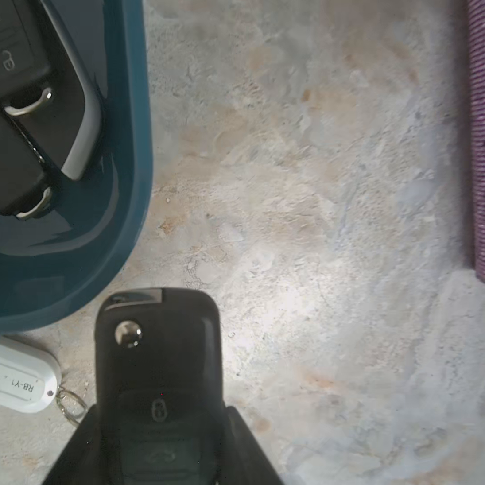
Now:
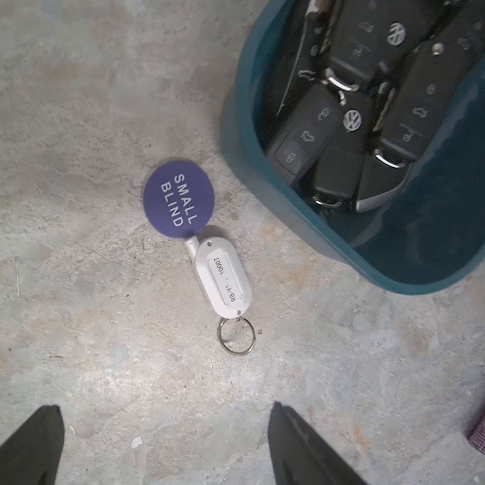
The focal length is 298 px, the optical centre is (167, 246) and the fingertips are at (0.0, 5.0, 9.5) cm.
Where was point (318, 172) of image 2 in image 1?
out of view
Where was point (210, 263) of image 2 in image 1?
out of view
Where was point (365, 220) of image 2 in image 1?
[106, 175]
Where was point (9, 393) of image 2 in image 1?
out of view
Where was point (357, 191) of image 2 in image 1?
[50, 160]
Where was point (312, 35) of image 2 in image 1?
out of view
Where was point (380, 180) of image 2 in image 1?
[67, 121]
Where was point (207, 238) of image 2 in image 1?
out of view
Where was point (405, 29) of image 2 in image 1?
out of view
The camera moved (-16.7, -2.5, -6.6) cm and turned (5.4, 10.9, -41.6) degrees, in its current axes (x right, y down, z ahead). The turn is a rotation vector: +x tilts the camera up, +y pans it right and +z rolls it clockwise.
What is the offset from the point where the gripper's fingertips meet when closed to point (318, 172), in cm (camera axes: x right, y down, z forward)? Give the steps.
In image 1: out of view, so can't triangulate
Depth by eye ≈ 18.3 cm
Right of the camera ≈ 9.3 cm
Down from the camera ≈ -4.3 cm
Offset = (right, down, depth) − fingertips = (9.3, -4.3, 18.3) − (0.0, 5.0, 9.5) = (9.3, -9.3, 8.8) cm
Is that point where the fingertips would close? no
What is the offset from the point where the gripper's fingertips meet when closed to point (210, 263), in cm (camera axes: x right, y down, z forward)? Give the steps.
In image 1: out of view, so can't triangulate
Depth by eye ≈ 18.9 cm
Right of the camera = (x − centre x) × depth ÷ focal length = (210 − 167) × 18.9 ÷ 298 = 2.7 cm
Down from the camera = (y − centre y) × depth ÷ focal length = (263 − 246) × 18.9 ÷ 298 = 1.1 cm
Offset = (right, down, depth) − fingertips = (2.7, 1.1, 18.9) − (0.0, 5.0, 9.5) = (2.7, -3.9, 9.4) cm
Is that point where the fingertips would close? no
